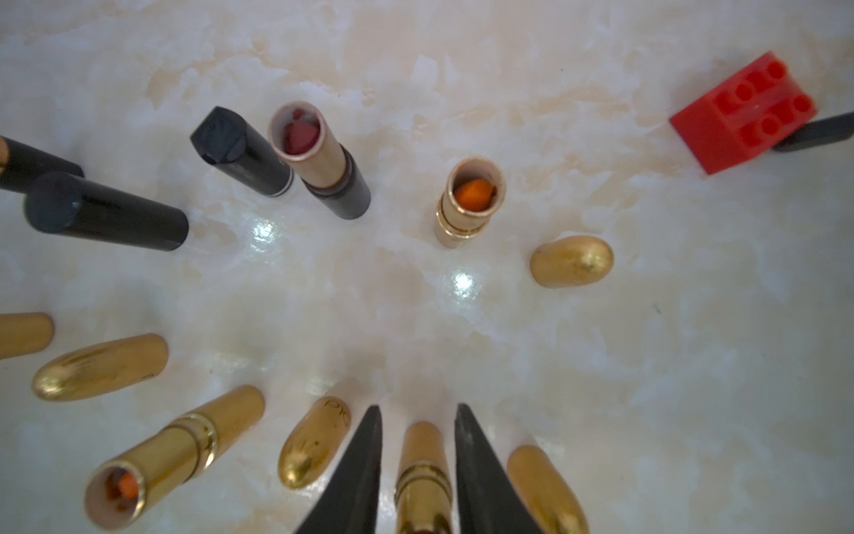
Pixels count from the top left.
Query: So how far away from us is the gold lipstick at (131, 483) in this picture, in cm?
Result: 8
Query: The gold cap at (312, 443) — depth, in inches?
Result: 4
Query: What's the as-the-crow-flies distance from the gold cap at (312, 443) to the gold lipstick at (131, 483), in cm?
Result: 5
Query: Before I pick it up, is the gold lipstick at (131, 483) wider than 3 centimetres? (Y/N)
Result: N.
